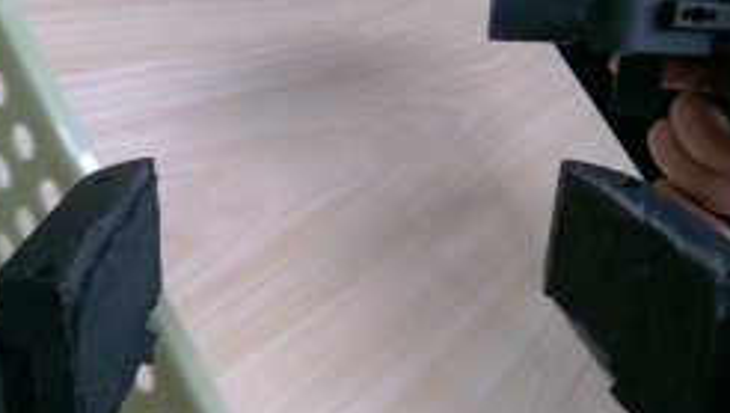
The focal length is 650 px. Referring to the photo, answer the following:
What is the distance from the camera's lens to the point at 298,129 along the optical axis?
0.315 meters

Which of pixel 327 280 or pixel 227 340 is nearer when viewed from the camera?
pixel 227 340

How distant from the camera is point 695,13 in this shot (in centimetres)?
20.4

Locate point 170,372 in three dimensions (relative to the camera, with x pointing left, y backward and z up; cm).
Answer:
(4.1, -13.6, -3.5)

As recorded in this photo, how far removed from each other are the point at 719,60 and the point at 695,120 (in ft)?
0.077

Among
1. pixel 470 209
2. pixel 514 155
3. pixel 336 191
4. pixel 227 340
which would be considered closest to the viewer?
pixel 227 340

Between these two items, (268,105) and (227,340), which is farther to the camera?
(268,105)

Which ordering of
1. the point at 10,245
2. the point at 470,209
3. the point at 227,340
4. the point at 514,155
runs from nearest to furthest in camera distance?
the point at 10,245
the point at 227,340
the point at 470,209
the point at 514,155

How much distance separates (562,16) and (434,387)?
0.559 feet

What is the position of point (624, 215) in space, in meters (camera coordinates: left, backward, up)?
(-0.028, -0.075, -0.001)

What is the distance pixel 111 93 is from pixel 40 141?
117 mm

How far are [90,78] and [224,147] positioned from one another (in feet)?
0.206

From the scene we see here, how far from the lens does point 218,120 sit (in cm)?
28.1

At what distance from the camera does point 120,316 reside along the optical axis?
8.7cm

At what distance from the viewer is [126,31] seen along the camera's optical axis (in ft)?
0.872

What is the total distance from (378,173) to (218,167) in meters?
0.100

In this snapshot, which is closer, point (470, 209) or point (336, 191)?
point (336, 191)

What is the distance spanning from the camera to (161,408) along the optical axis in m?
0.141

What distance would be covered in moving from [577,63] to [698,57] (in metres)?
0.394

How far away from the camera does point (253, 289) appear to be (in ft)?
0.846

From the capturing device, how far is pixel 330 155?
323mm

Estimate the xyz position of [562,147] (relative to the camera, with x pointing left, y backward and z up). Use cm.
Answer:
(-15.0, -51.0, 4.6)

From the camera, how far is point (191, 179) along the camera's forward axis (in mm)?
258
